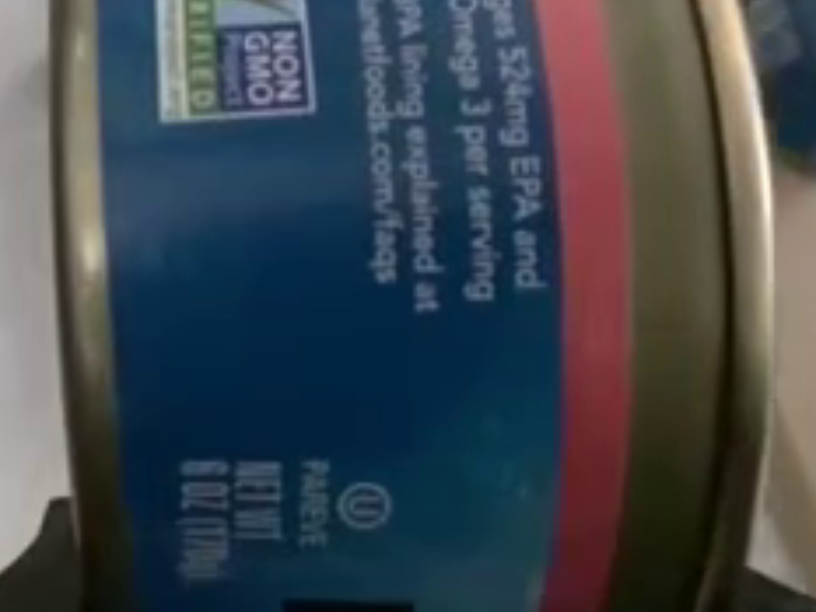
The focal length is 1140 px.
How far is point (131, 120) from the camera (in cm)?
7.2
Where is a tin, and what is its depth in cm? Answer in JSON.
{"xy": [411, 141], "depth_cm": 7.1}
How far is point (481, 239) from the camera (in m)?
0.07
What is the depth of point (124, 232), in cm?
7.1
